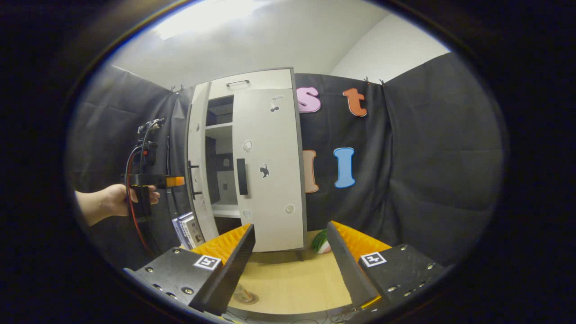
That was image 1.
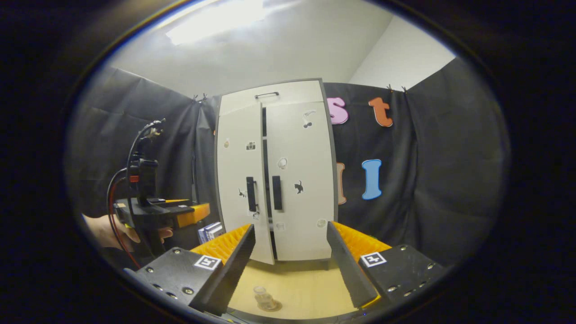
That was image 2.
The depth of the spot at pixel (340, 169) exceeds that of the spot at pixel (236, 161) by 36 centimetres.
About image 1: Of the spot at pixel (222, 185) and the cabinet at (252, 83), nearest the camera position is the cabinet at (252, 83).
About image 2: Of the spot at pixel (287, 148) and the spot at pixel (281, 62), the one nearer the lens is the spot at pixel (287, 148).
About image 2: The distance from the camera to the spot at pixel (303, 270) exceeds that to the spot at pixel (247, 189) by 8 centimetres.
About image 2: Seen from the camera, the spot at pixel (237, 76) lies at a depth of 191 centimetres.
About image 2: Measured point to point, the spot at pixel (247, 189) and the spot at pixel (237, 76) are 240 centimetres apart.
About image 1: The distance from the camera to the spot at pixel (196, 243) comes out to 57 centimetres.
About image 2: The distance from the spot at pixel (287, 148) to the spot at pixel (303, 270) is 75 centimetres.
